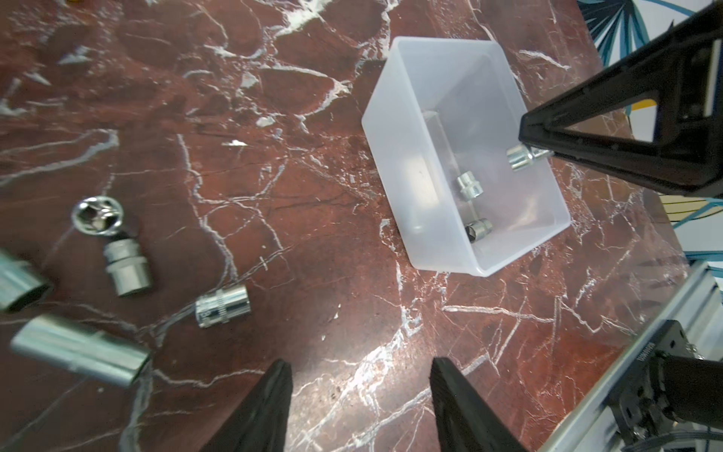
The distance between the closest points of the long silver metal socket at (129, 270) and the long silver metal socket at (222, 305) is 24 mm.
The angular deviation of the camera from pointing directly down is 27°.
